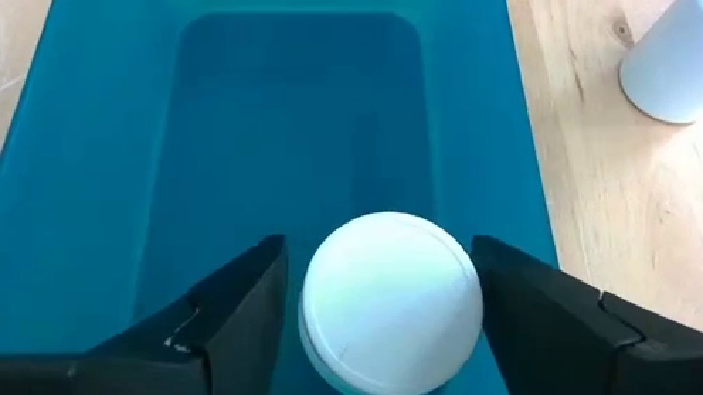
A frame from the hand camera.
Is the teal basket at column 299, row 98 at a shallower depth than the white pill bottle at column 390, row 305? no
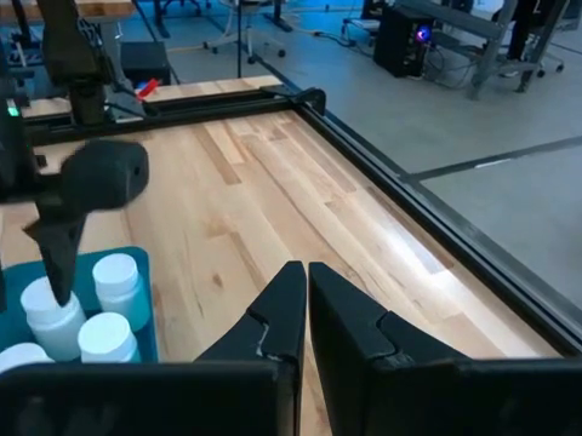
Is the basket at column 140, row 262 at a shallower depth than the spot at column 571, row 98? yes
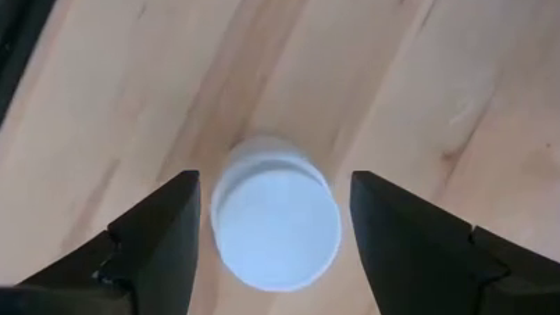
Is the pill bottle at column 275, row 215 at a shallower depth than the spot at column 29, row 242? yes
